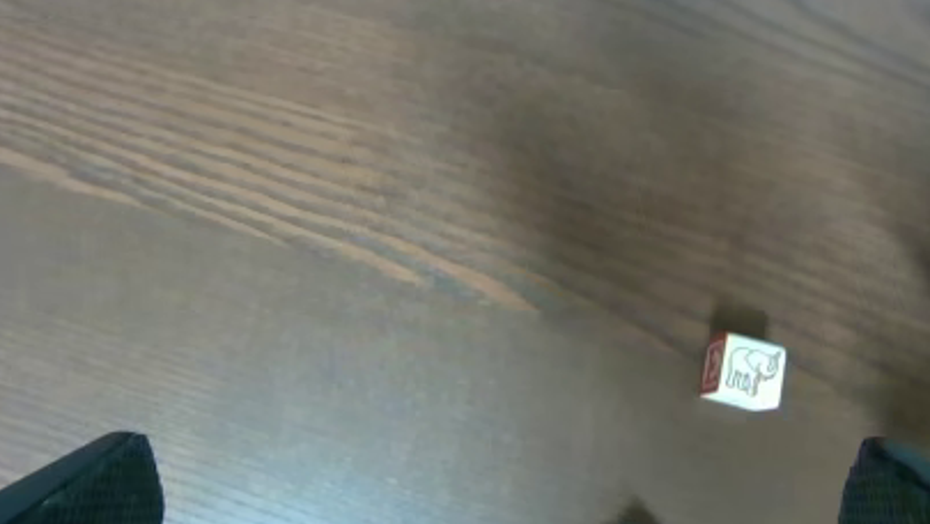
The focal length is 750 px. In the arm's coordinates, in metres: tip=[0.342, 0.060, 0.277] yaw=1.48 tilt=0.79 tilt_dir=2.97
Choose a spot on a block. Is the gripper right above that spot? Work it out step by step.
Block: pixel (742, 359)
Going straight down, the gripper lands at: (439, 470)
Gap right in the picture ≈ 0.145 m
Gap up in the picture ≈ 0.052 m
Picture right, in the arm's axes = (cos(yaw), sin(yaw)) = (cos(1.48), sin(1.48)) = (0.091, 0.996)
Picture up, in the arm's axes = (-sin(yaw), cos(yaw)) = (-0.996, 0.091)
Move = gap right · picture right + gap up · picture up = 0.145 · (0.091, 0.996) + 0.052 · (-0.996, 0.091) = (-0.039, 0.149) m
New position = tip + move = (0.342, 0.060) + (-0.039, 0.149) = (0.303, 0.209) m
Distance to move = √((-0.039)² + 0.149²) = 0.154 m
Lined up (within 0.02 m)? 0.154 ≥ 0.02, so no
